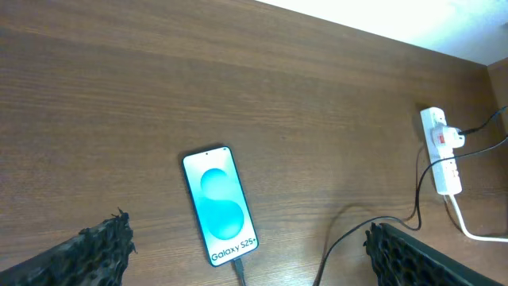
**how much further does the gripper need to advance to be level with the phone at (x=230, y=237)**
19.7 centimeters

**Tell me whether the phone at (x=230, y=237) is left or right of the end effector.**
left

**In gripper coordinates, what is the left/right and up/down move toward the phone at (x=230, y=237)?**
left by 3.3 centimeters, then down by 20.8 centimeters

